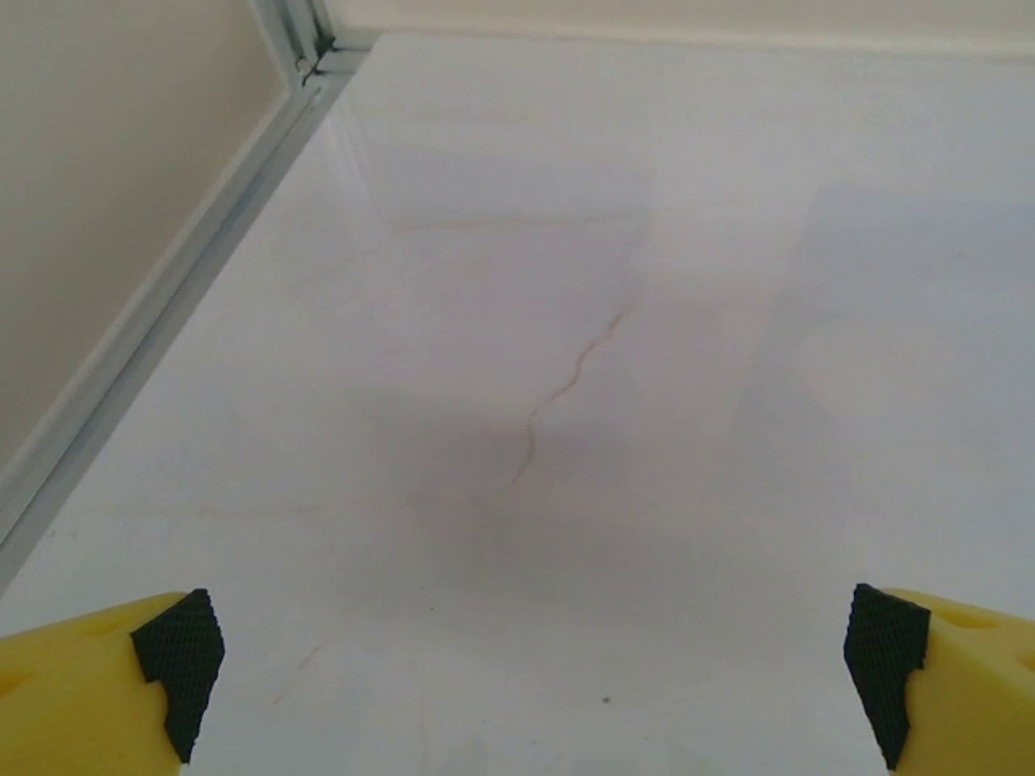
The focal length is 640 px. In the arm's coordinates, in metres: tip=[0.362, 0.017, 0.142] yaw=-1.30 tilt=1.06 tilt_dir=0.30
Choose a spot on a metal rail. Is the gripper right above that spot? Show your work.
Metal rail: pixel (146, 325)
Spot straight below the gripper: (555, 732)
Offset right in the picture ≈ -0.201 m
Offset up in the picture ≈ 0.185 m
Picture right, in the arm's axes = (cos(yaw), sin(yaw)) = (cos(-1.30), sin(-1.30)) = (0.267, -0.964)
Picture up, in the arm's axes = (-sin(yaw), cos(yaw)) = (0.964, 0.267)
Move = offset right × picture right + offset up × picture up = -0.201 × (0.267, -0.964) + 0.185 × (0.964, 0.267) = (0.125, 0.243) m
Target = tip + move = (0.362, 0.017) + (0.125, 0.243) = (0.487, 0.260) m
Distance to move = √(0.125² + 0.243²) = 0.273 m
Lined up (within 0.02 m)? 0.273 ≥ 0.02, so no
